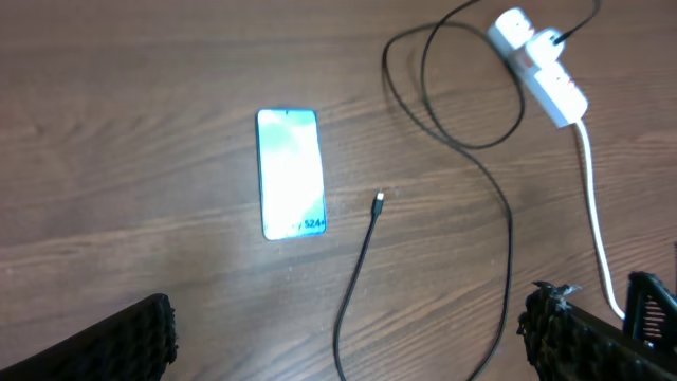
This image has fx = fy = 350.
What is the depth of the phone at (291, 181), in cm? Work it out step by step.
True size ≈ 15.8 cm
Edges: (287, 109), (295, 236)
Size in the image = √((295 - 287)² + (236 - 109)²) = 127 px
Depth = focal length × true size / size in the image = 350 × 15.8 / 127 = 43.5 cm
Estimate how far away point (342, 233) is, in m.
0.432
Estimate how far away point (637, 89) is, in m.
0.636
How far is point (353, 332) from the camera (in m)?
0.416
